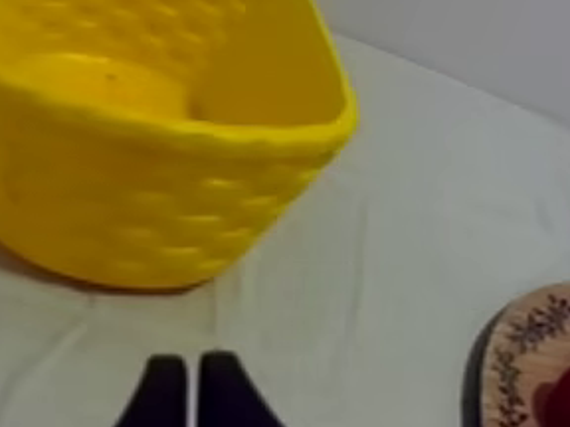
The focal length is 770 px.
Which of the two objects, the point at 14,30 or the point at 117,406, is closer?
the point at 117,406

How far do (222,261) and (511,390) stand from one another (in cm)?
18.4

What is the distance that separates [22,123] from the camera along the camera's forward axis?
0.29 m

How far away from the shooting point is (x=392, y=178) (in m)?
0.58

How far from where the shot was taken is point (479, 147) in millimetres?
685

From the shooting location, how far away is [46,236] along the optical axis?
344mm

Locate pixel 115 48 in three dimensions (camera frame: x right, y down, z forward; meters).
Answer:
(-0.115, -0.115, 0.512)

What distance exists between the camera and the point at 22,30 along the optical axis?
46.6 centimetres

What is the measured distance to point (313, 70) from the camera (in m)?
0.40

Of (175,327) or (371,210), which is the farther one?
(371,210)

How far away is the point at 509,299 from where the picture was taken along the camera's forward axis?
514 mm

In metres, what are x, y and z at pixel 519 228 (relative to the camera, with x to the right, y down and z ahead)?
(0.189, 0.011, 0.596)

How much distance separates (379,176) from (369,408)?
227 millimetres

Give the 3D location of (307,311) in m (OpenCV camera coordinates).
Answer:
(0.013, 0.055, 0.430)

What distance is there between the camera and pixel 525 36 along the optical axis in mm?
748

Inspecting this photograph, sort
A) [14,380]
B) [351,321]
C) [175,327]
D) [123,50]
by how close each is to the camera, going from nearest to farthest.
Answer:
[14,380], [175,327], [351,321], [123,50]

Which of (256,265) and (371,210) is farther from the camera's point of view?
(371,210)

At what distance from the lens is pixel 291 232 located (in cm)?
48.4

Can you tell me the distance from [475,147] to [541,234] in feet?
0.38

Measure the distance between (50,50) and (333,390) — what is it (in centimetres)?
29.0

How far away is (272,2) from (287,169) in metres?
0.17

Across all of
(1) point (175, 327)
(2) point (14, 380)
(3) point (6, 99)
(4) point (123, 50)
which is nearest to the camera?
(3) point (6, 99)

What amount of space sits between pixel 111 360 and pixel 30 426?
2.24 inches
